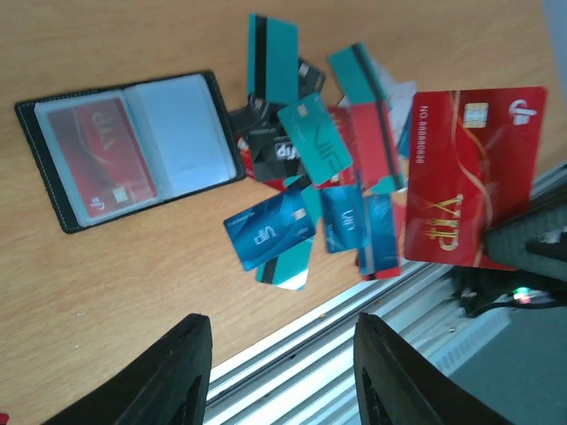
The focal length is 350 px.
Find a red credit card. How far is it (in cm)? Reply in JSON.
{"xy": [475, 137], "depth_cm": 15.7}
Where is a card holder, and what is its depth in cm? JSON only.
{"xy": [125, 150], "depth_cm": 27.8}
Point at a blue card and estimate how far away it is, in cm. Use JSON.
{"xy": [306, 119], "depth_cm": 35.5}
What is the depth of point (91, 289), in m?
0.274
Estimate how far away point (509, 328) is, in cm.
48.4
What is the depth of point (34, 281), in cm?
25.9
